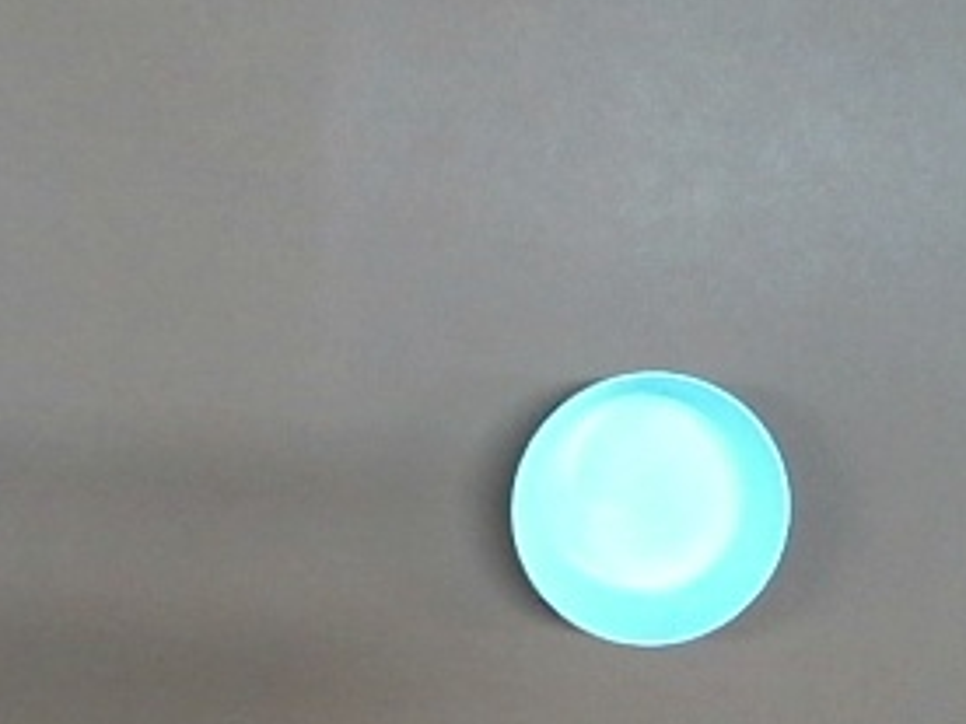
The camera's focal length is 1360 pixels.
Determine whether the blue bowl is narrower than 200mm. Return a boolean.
true

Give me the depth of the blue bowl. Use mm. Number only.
627

